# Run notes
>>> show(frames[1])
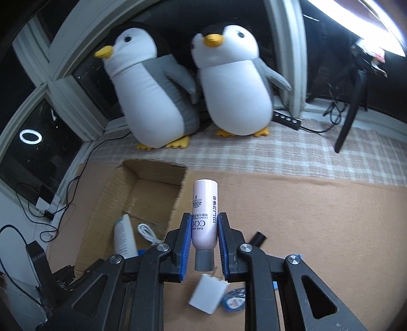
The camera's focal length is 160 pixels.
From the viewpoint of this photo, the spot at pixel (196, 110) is 30.6cm away.
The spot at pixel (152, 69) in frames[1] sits 21.7cm from the camera.
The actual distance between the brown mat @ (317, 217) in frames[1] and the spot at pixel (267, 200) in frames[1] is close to 8.2cm.
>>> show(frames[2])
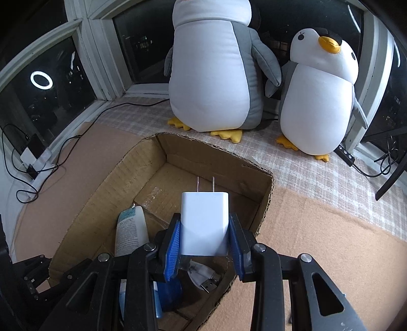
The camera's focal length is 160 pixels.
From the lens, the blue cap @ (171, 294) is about 12.2cm away.
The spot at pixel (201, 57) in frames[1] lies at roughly 19.0cm from the camera.
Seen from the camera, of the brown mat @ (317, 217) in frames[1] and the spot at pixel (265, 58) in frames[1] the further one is the spot at pixel (265, 58) in frames[1].
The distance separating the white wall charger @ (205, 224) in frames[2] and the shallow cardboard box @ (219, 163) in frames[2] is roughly 9.0cm.
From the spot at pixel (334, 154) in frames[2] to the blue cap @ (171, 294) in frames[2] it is 34.2cm.
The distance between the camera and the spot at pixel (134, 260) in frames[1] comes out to 6.9cm.
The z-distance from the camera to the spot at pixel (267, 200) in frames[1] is 21.5cm.
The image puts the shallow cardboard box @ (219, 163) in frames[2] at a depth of 18.0cm.
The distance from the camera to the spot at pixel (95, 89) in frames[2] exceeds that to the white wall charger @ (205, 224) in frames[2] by 30.3cm.
